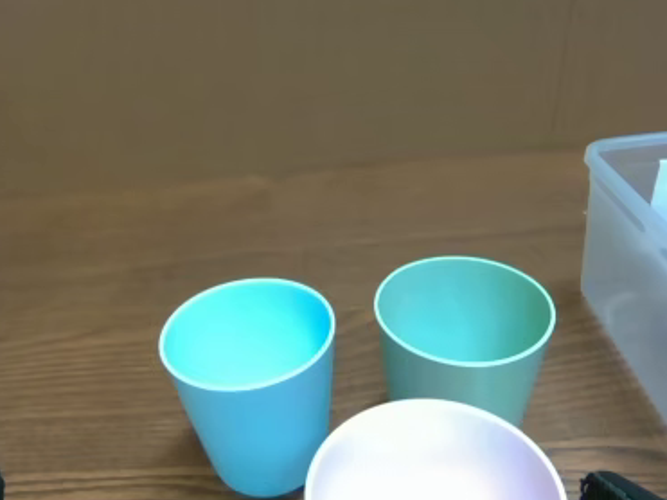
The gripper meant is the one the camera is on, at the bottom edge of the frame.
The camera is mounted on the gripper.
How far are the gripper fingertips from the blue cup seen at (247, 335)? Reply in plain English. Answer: That's about 19.6 cm.
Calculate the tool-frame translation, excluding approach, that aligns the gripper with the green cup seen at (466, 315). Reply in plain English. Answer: Move the gripper 8.6 cm to the right and 7.1 cm down.
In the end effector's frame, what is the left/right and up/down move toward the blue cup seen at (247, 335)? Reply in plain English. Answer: Aligning the claw with the blue cup seen at (247, 335) in the end effector's frame takes 2.4 cm to the left and 7.8 cm down.
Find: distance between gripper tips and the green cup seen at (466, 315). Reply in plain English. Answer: The gap is 21.8 cm.
